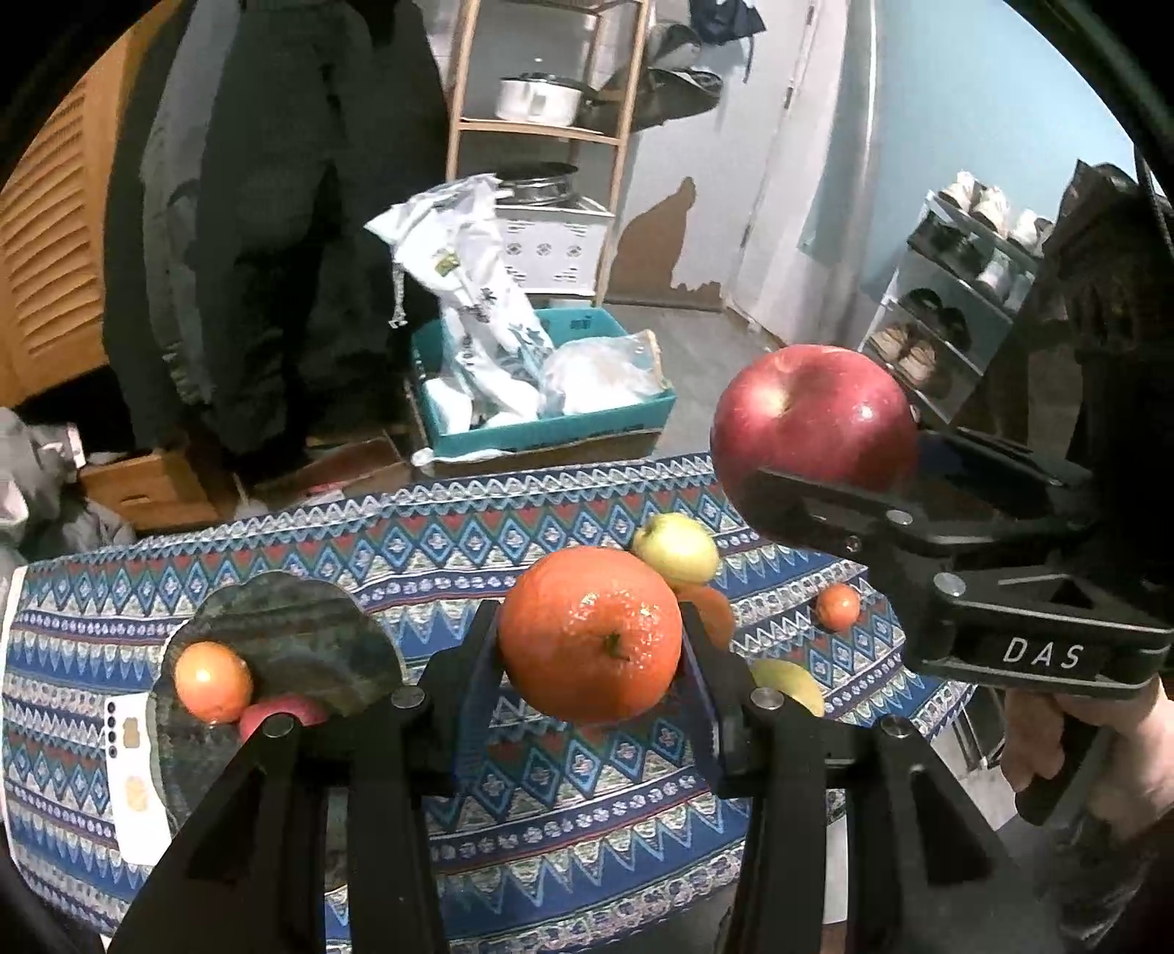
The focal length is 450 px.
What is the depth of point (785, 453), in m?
0.120
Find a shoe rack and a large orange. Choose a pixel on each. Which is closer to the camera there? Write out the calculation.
Shoe rack: at (923, 310), depth ≈ 88.2 cm
Large orange: at (588, 627), depth ≈ 9.1 cm
Compare the depths: 9.1 < 88.2
Answer: large orange
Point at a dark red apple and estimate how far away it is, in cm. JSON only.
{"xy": [813, 412], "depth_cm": 11.8}
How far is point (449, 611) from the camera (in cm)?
33.4
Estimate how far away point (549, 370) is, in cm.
60.6
